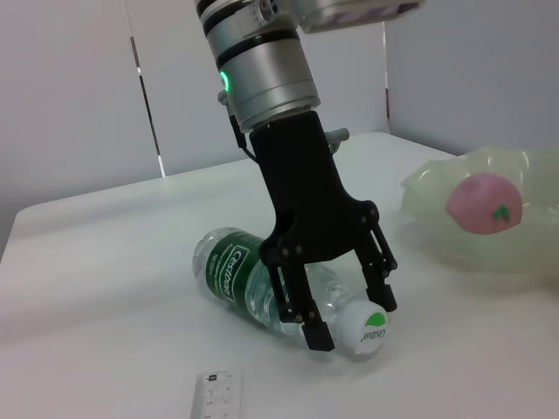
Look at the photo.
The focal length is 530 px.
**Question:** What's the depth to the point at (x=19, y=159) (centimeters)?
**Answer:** 78.0 cm

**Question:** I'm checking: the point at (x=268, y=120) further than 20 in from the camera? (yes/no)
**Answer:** No

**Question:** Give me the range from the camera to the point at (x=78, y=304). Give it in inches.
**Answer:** 19.0 in

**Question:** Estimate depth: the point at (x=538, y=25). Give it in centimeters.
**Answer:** 57.4 cm

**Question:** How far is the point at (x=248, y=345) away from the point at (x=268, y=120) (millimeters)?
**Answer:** 175 mm

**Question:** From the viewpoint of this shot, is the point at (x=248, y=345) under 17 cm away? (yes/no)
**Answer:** No

